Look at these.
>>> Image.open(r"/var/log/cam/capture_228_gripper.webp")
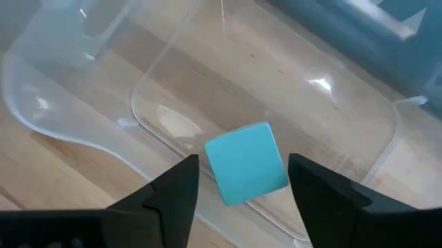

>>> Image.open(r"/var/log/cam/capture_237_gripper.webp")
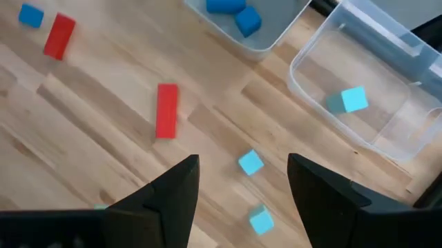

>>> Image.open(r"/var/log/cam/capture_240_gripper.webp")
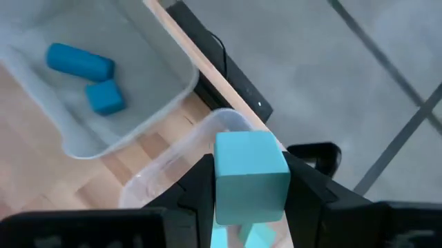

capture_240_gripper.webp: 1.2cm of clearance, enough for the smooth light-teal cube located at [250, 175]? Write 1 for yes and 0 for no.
0
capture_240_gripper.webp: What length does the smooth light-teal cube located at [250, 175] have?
4.0cm end to end.
